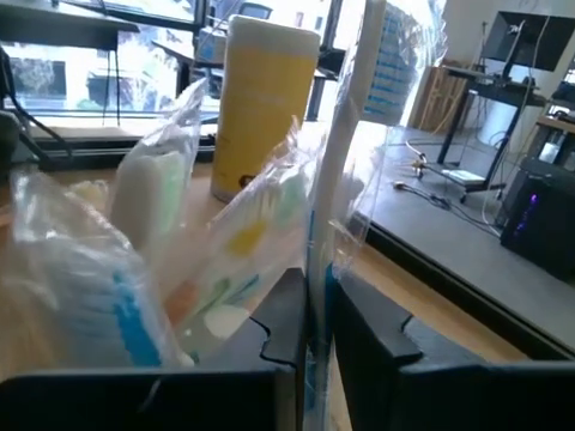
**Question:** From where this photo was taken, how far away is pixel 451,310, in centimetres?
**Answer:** 37 cm.

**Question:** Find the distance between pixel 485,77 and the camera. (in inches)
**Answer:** 119 in.

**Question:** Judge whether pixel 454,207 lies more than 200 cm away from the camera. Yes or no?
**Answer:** Yes.

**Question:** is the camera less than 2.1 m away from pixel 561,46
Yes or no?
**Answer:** No.

